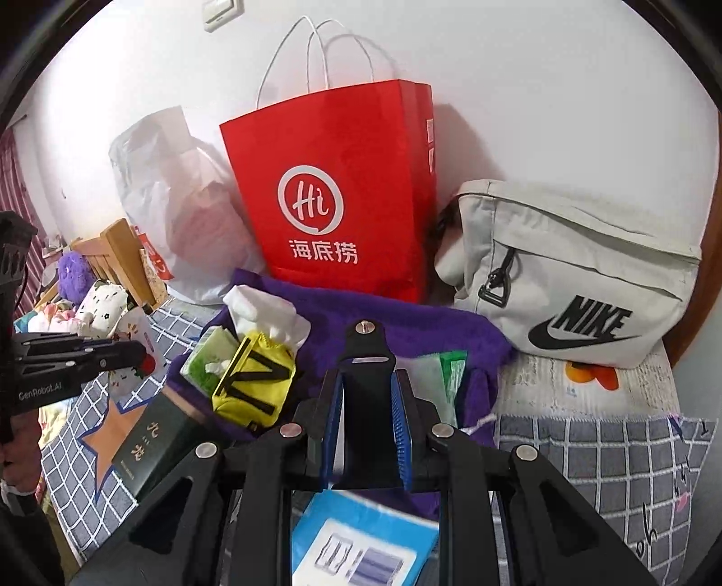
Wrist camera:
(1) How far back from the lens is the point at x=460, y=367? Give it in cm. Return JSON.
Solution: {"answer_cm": 26.0}
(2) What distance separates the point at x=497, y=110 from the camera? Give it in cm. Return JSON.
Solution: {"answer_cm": 24.4}
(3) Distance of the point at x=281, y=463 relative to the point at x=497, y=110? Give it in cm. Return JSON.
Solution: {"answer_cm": 37.6}
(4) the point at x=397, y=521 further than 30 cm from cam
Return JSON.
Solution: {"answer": false}
